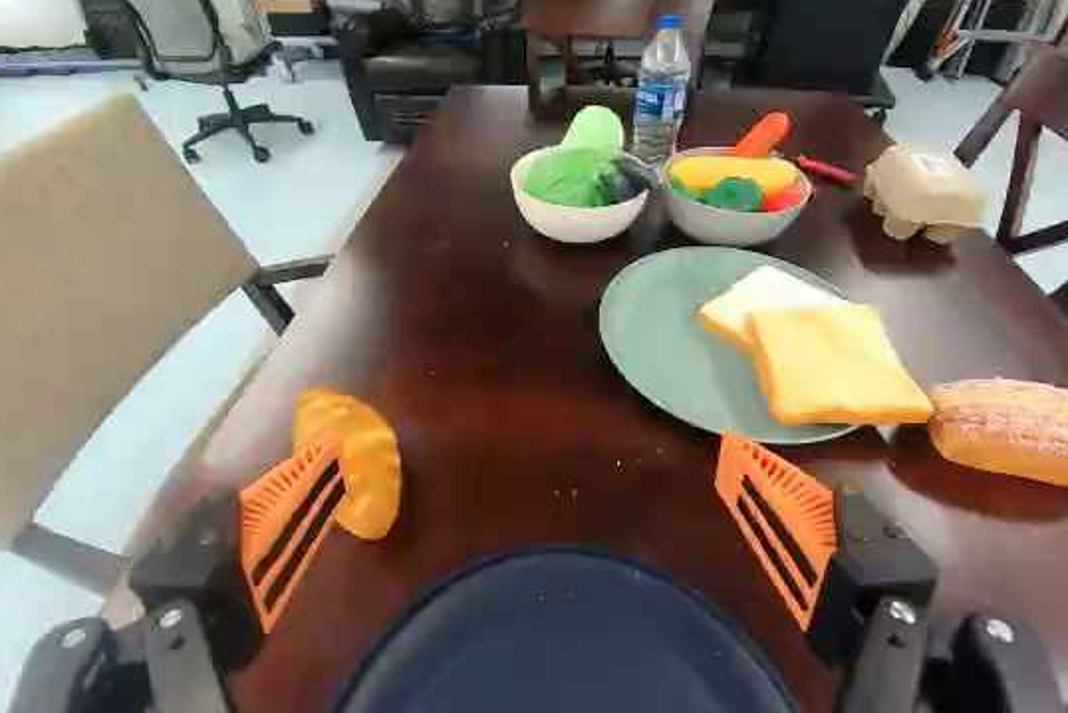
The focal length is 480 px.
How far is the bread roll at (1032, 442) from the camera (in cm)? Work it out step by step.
Actual size ≈ 6.8 cm
Edges: (1026, 478), (1044, 384)
Size in pixels = √((1044 − 1026)² + (478 − 384)²) = 96 px
Distance = focal length × actual size ÷ size in pixels = 480 × 6.8 ÷ 96 = 34.0 cm
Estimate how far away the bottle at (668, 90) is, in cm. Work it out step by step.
Actual size ≈ 6.4 cm
Edges: (637, 85), (688, 94)
Size in pixels = √((688 − 637)² + (94 − 85)²) = 52 px
Distance = focal length × actual size ÷ size in pixels = 480 × 6.4 ÷ 52 = 59.1 cm
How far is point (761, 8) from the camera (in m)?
2.817
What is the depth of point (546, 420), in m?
0.389
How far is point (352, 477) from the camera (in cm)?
31.5
